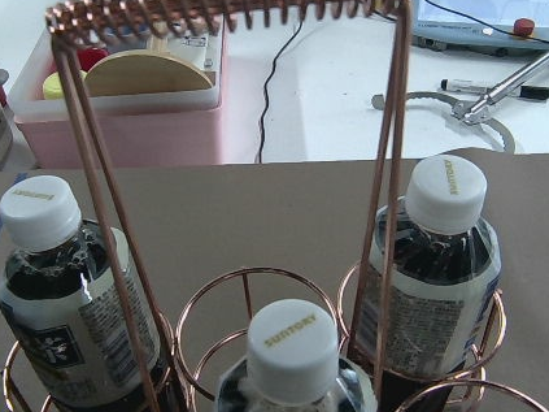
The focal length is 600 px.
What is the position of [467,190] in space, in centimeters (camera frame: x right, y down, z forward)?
(7.8, -0.6, 24.4)

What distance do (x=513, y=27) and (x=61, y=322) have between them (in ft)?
2.776

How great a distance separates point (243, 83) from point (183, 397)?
63.2 cm

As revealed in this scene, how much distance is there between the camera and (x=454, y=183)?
0.247 m

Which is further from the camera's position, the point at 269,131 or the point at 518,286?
the point at 269,131

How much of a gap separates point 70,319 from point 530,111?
723mm

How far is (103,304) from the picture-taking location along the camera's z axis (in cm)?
26.7

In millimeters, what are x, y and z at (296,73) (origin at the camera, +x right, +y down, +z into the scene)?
(34, -203, 918)

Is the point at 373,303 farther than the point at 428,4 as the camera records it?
No

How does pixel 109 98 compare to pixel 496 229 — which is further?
pixel 109 98

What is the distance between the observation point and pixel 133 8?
0.145 m

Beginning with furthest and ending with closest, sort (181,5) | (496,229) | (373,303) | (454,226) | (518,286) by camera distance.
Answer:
(496,229)
(518,286)
(373,303)
(454,226)
(181,5)

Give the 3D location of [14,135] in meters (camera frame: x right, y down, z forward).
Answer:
(-0.346, -0.093, 0.796)

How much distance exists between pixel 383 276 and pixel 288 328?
0.167ft

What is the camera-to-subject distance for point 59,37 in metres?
0.150

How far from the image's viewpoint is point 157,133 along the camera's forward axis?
0.691 meters

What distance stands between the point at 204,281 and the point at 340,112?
1.376ft

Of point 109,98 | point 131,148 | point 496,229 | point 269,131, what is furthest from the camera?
point 269,131

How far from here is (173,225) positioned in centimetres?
54.2

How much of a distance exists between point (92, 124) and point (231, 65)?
790mm

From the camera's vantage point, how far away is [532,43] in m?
0.889

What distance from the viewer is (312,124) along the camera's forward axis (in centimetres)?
82.2

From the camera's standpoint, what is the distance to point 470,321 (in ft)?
0.905
